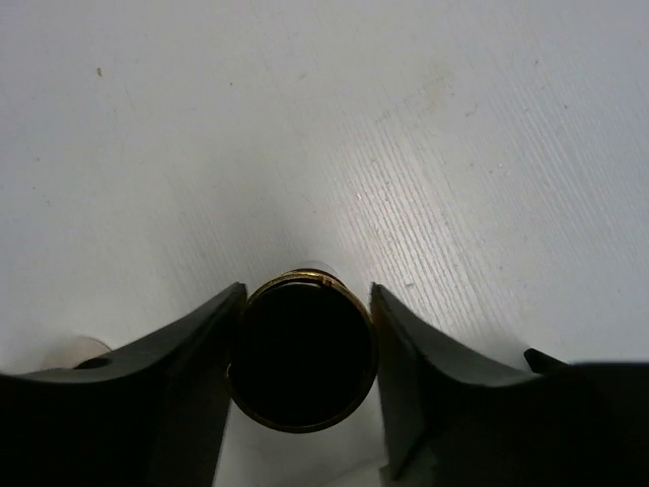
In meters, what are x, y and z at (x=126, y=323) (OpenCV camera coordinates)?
(-0.144, 0.053, 0.286)

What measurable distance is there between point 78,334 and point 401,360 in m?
0.278

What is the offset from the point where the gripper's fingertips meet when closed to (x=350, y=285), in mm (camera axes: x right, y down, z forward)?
(24, 9, 129)

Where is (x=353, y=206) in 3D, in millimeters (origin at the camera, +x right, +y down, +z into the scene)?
(20, -30, 281)

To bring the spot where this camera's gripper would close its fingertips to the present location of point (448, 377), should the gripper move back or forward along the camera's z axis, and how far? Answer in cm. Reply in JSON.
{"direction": "back", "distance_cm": 8.4}

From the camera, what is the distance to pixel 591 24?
27.6 cm

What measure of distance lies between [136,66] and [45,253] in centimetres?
15.5

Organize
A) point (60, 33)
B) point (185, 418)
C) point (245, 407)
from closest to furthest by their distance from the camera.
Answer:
point (185, 418) → point (245, 407) → point (60, 33)

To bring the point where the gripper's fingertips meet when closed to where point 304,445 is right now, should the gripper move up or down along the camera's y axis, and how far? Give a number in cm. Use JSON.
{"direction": "down", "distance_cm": 12.0}

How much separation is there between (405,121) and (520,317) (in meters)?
0.158

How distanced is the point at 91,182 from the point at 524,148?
314 mm

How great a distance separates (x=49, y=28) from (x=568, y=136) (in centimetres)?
39.1

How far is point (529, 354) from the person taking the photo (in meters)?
0.266

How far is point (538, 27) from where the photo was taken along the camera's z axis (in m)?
0.278

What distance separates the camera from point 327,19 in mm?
287

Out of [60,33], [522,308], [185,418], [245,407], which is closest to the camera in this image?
[185,418]

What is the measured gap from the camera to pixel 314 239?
0.281m

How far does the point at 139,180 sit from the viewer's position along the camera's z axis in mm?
290

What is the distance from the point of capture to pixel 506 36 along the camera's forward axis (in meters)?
0.279

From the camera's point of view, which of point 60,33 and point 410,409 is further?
point 60,33

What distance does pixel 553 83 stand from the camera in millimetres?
276

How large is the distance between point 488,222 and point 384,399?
0.191 metres

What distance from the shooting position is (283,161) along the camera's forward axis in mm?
285

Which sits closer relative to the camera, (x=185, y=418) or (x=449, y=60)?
(x=185, y=418)

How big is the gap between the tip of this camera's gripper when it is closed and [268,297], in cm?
3.3

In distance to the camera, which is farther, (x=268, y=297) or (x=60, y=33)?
(x=60, y=33)

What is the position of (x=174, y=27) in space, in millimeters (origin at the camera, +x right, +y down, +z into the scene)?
(-112, -166, 294)
